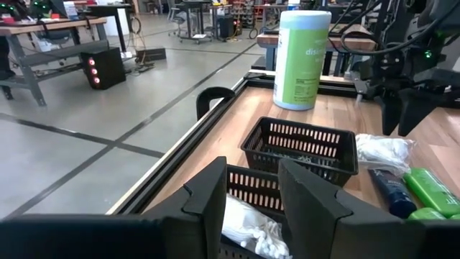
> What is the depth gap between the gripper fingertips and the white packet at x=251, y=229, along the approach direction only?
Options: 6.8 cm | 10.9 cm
6.8 cm
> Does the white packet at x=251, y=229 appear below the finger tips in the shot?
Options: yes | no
yes
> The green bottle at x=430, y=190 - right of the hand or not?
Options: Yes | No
Yes
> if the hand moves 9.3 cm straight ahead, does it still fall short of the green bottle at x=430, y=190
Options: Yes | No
Yes
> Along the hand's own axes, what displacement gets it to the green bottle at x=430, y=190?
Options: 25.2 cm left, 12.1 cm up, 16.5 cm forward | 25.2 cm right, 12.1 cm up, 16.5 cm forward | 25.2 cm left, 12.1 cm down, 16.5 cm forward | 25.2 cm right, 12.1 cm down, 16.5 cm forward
25.2 cm right, 12.1 cm down, 16.5 cm forward
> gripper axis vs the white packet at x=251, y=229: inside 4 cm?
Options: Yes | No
No
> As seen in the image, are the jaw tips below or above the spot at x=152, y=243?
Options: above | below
above
